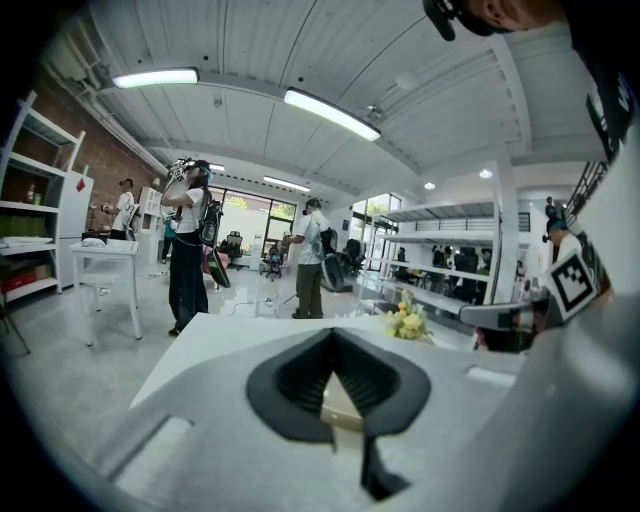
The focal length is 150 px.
> In this picture, how far from the camera is the point at (251, 237)?
4.21 metres.
> In this picture, how far from the camera is the point at (224, 324)?
0.38 metres.
> In this picture, how far from the camera is the point at (349, 120)?
1.33 metres.
> In this picture, how far from the camera is the point at (419, 145)?
1.80 metres.
> In this picture, how far from the camera is the point at (277, 166)?
2.98 metres.
